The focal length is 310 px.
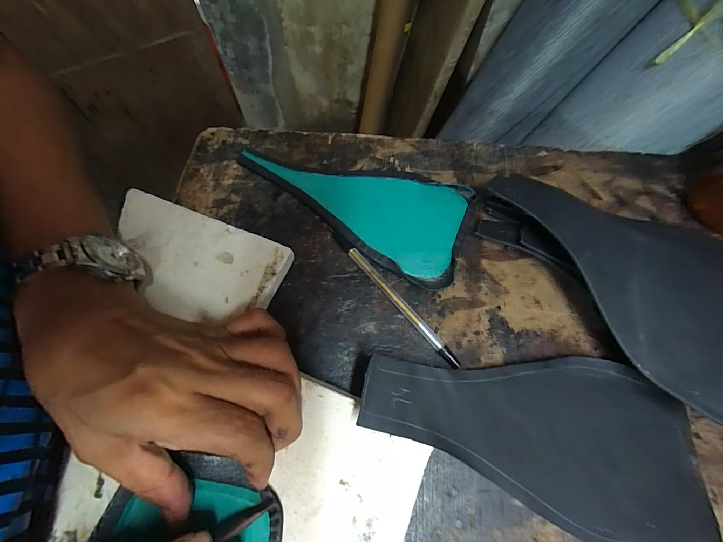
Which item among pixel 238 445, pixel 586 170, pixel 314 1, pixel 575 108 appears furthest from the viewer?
pixel 314 1

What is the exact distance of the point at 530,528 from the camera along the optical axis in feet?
0.61

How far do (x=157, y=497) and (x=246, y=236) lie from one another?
0.16 m

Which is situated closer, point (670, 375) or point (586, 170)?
point (670, 375)

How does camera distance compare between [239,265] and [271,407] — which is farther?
[239,265]

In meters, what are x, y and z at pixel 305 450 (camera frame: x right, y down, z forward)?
(-0.032, 0.104, 0.180)

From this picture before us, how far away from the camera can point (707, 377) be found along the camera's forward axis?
0.18m

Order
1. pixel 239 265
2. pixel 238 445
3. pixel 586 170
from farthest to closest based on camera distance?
pixel 586 170 > pixel 239 265 > pixel 238 445

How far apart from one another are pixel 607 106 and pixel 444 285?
246 millimetres

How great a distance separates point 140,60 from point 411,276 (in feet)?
2.96

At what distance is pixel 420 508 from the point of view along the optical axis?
188 millimetres

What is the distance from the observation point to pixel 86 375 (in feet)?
0.45

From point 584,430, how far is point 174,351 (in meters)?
0.25

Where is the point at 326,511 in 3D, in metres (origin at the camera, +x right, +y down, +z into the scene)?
(-0.019, 0.131, 0.169)

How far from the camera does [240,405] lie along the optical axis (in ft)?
0.49

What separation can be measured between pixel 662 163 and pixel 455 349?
276mm

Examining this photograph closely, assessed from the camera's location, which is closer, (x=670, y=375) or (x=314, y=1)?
(x=670, y=375)

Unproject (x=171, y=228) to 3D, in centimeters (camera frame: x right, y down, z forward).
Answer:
(-14.3, -3.2, 23.3)

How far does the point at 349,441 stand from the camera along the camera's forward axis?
0.18 meters

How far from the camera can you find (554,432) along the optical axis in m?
0.20

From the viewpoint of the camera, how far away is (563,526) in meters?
0.18

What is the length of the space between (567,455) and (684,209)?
240 mm

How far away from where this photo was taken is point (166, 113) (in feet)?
2.75
